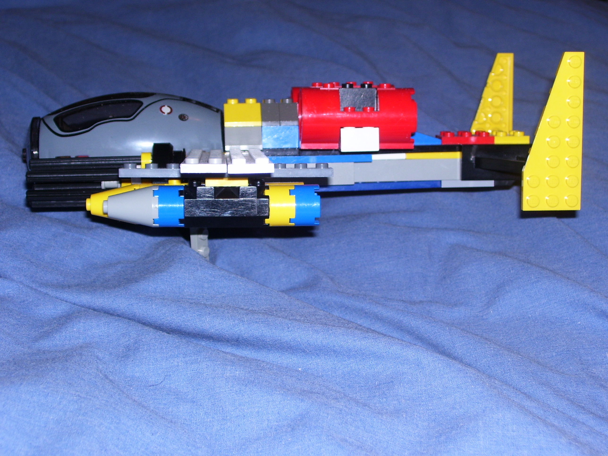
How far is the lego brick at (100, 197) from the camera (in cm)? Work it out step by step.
Edges: (85, 204), (151, 186)
Real span ≈ 2.7 cm
Span in pixels = √((151 − 85)² + (204 − 186)²) = 68 px
Focal length ≈ 1230 px
Depth = focal length × real span ÷ span in pixels = 1230 × 2.7 ÷ 68 = 48.8 cm
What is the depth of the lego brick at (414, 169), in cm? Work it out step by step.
Edges: (354, 171), (461, 169)
Real span ≈ 4.8 cm
Span in pixels = √((461 − 354)² + (171 − 169)²) = 107 px
Depth = focal length × real span ÷ span in pixels = 1230 × 4.8 ÷ 107 = 55.2 cm
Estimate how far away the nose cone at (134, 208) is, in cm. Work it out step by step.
Edges: (103, 205), (158, 205)
Real span ≈ 2.1 cm
Span in pixels = 158 − 103 = 55 px
Depth = focal length × real span ÷ span in pixels = 1230 × 2.1 ÷ 55 = 47.0 cm
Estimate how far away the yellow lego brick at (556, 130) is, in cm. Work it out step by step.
Edges: (564, 52), (559, 210)
Real span ≈ 6.4 cm
Span in pixels = √((564 − 559)² + (210 − 52)²) = 158 px
Depth = focal length × real span ÷ span in pixels = 1230 × 6.4 ÷ 158 = 49.8 cm
